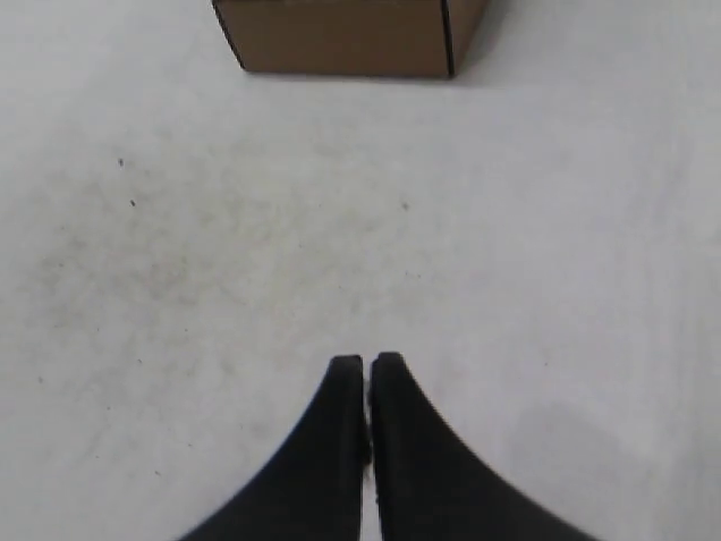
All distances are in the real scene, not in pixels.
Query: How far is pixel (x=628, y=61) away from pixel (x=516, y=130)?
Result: 3.0 inches
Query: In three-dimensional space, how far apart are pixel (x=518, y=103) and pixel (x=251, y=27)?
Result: 6.6 inches
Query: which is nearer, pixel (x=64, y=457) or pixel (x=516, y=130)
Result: Pixel (x=64, y=457)
